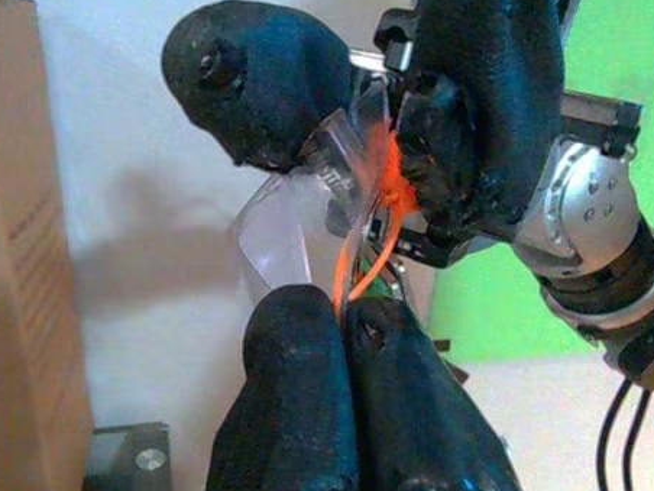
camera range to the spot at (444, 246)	15 centimetres
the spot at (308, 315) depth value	8 centimetres
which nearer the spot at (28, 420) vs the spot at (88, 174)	the spot at (28, 420)
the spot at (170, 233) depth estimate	57 centimetres
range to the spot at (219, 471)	6 centimetres
